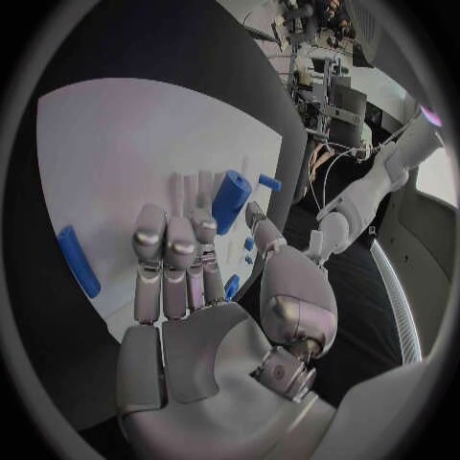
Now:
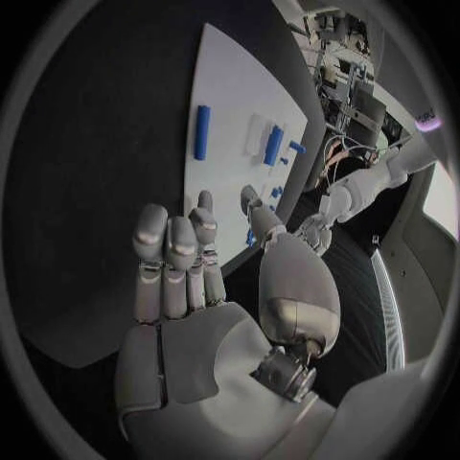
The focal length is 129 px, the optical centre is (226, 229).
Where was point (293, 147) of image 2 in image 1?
[266, 183]
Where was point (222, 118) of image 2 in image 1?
[117, 216]
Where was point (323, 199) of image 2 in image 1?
[313, 236]
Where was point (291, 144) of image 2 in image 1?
[264, 180]
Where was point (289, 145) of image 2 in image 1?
[261, 181]
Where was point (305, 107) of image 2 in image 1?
[278, 125]
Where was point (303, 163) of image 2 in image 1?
[285, 187]
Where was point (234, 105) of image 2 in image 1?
[131, 185]
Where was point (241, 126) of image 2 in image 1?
[157, 206]
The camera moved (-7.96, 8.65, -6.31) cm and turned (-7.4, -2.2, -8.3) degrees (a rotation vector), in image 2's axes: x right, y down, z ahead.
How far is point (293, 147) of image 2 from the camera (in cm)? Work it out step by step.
In image 1: (266, 183)
Lens distortion: too large to triangulate
Depth ~ 28.3 cm
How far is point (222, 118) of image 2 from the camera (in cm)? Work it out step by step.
In image 1: (117, 216)
Lens distortion: too large to triangulate
Depth ~ 14.8 cm
